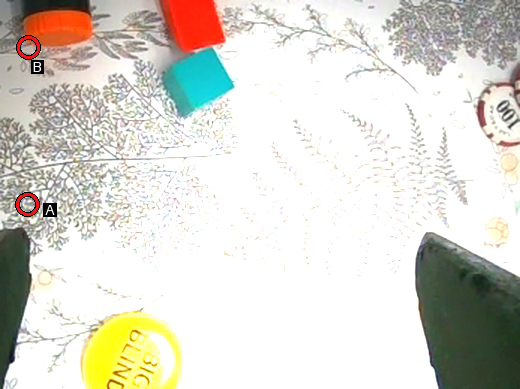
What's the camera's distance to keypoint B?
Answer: Around 31.5 cm
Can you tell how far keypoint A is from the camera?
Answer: Around 31.1 cm
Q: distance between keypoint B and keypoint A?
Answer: Around 7.9 cm
